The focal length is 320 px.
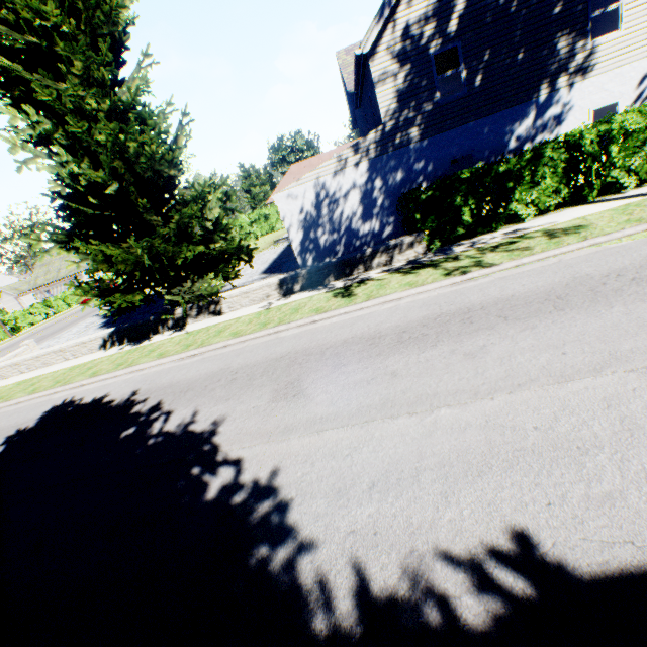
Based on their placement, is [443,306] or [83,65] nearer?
[443,306]

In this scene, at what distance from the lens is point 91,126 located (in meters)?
10.1

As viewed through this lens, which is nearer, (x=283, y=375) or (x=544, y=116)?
(x=283, y=375)

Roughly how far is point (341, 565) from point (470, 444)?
193 centimetres

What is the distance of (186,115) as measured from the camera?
39.5 feet

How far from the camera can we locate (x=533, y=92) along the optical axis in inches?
458

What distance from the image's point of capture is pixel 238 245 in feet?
41.1

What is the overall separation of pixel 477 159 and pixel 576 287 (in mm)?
8773

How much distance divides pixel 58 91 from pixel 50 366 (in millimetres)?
10637

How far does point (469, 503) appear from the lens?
3.20 metres

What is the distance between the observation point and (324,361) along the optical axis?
6742mm

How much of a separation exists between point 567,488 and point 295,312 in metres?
7.68

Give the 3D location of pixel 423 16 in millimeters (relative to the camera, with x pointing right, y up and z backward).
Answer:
(3393, 10455, -11023)

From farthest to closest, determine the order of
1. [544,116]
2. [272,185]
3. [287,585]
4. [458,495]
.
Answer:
[272,185]
[544,116]
[458,495]
[287,585]

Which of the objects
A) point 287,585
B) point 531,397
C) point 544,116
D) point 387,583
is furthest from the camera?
point 544,116

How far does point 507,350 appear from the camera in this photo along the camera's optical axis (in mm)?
5117

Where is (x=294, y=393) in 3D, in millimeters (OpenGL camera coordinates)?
(-534, -1302, -5996)

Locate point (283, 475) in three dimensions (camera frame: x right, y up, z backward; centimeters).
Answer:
(-53, -202, -430)

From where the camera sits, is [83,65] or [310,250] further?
[310,250]

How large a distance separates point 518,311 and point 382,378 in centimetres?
290

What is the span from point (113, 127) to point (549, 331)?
1175 centimetres

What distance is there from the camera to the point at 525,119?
39.3 ft

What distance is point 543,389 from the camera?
4176 mm
